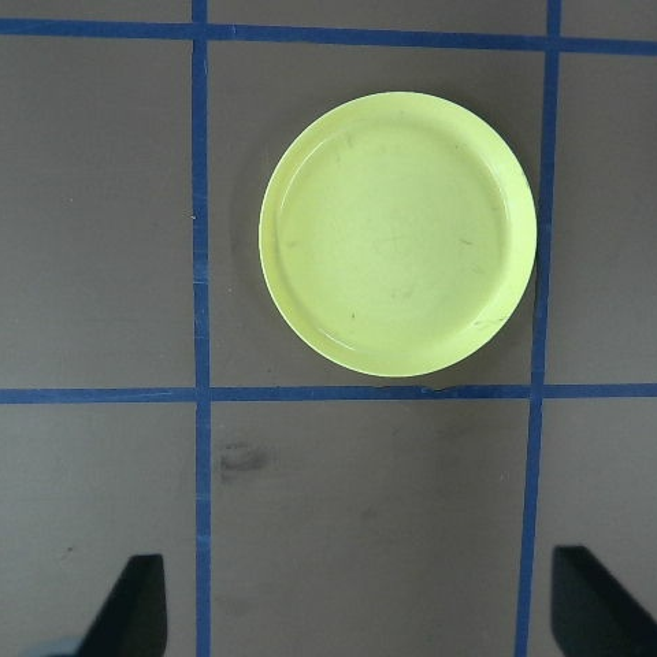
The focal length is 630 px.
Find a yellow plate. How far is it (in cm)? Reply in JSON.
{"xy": [398, 222], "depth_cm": 43.3}
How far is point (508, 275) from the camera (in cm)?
43.8
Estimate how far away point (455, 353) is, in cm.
43.8
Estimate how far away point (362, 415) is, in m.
0.450
